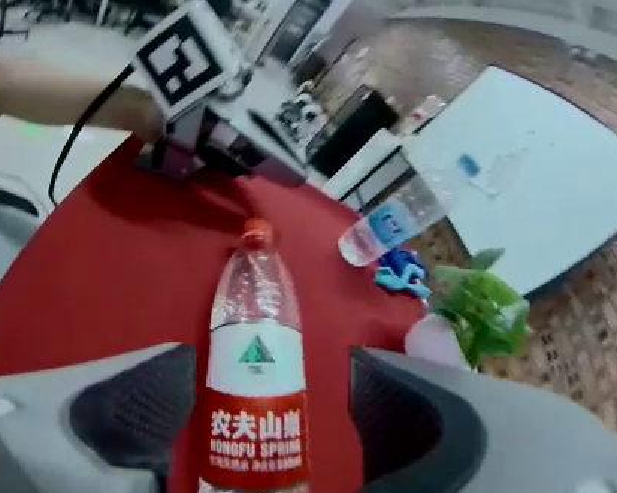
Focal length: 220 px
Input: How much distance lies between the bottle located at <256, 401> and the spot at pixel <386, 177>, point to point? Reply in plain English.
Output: The real-world distance between the bottle located at <256, 401> and the spot at pixel <386, 177> is approximately 191.9 centimetres.
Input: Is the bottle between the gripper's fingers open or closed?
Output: The bottle is closed, with its cap in place.
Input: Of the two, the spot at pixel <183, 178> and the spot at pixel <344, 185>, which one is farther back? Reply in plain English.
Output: Of the spot at pixel <183, 178> and the spot at pixel <344, 185>, the more distant from the viewpoint is the spot at pixel <344, 185>.
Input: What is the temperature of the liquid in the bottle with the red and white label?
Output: The photo cannot show its temperature.
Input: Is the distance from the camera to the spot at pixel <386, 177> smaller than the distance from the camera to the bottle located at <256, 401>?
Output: No
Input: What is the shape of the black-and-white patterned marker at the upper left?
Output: The marker is square.
